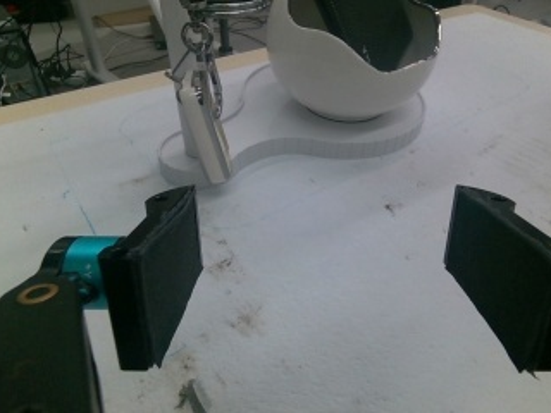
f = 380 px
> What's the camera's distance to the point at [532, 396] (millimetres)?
Approx. 165 millimetres.
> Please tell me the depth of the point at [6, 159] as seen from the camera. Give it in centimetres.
Approx. 28.3 centimetres.
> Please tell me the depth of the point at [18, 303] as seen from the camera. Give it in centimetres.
Approx. 6.5 centimetres.
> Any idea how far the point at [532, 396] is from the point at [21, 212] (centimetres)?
Approx. 30.3 centimetres.
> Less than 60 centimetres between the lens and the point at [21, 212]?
Yep.
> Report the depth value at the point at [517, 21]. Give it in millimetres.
Approx. 581 millimetres.
